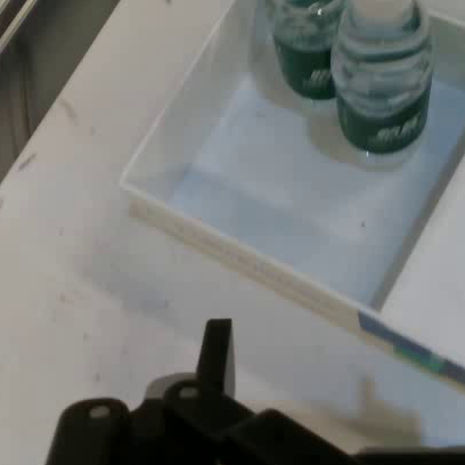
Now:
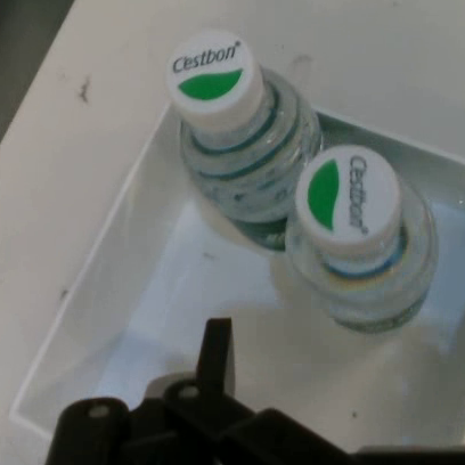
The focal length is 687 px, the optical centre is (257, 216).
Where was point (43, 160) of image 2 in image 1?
[133, 45]
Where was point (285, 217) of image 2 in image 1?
[329, 47]
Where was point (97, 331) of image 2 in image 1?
[175, 151]
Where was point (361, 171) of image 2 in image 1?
out of view
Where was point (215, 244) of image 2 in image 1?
[265, 107]
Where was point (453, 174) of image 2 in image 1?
[449, 39]
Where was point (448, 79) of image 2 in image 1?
out of view
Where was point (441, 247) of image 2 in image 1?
[437, 112]
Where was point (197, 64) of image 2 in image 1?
out of view
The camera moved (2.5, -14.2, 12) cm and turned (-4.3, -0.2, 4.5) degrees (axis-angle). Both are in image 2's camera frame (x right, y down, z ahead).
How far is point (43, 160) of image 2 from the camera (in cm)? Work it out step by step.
In image 1: (133, 45)
Lens distortion: small
Corrected for the turn = (133, 45) rotated by (4.3, 0.2, -4.5) degrees = (117, 0)
Parallax in y = 0 - 160 = -160 px
Pixels from centre = 0 - 216 = -216 px
Depth = (focal length * move down - pixels from centre * move ahead) / parallax = (687 * (-14.2) - (-216) * 12) / (-160) = (-9755.4 - (-2592)) / (-160) = -7163.4 / (-160) = 44.8 cm
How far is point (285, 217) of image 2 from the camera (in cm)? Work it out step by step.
In image 1: (329, 47)
Lens distortion: small
Corrected for the turn = (329, 47) rotated by (4.3, 0.2, -4.5) degrees = (317, -14)
Parallax in y = -14 - 217 = -231 px
Pixels from centre = -14 - 216 = -230 px
Depth = (focal length * move down - pixels from centre * move ahead) / parallax = (687 * (-14.2) - (-230) * 12) / (-231) = (-9755.4 - (-2760)) / (-231) = -6995.4 / (-231) = 30.3 cm
